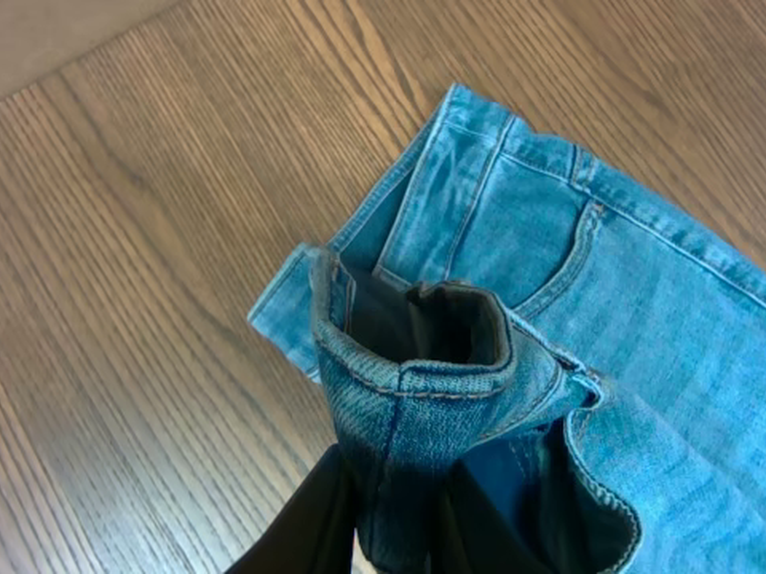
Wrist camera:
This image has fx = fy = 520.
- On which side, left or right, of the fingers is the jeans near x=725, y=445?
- right
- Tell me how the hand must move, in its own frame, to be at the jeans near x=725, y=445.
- 6.9 inches right, then 4.8 inches down, then 5.4 inches forward
